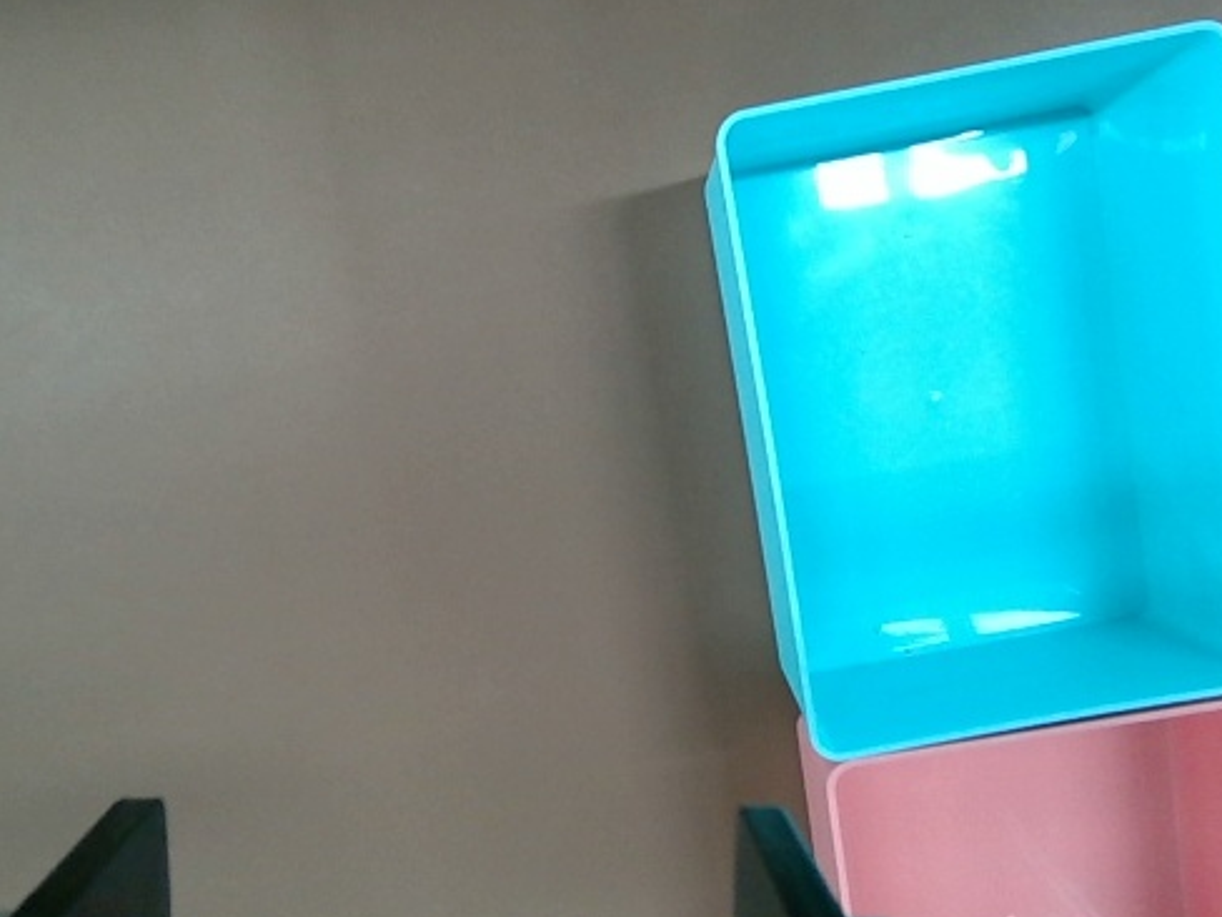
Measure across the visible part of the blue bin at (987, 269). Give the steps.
Real size ≈ 33.0 cm
Edges: (962, 69), (1066, 717)
Size in pixels = √((1066 − 962)² + (717 − 69)²) = 656 px
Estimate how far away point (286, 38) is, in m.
0.557
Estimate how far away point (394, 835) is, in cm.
60.7
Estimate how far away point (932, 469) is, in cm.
57.7
